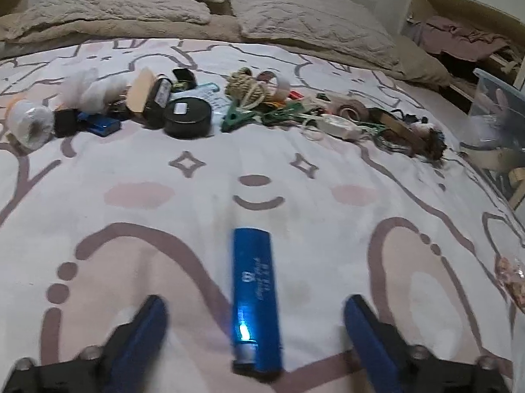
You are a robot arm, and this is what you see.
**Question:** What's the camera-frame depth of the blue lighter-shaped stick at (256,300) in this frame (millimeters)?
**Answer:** That's 120 millimeters.

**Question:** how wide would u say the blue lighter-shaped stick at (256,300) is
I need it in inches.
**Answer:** About 0.8 inches across.

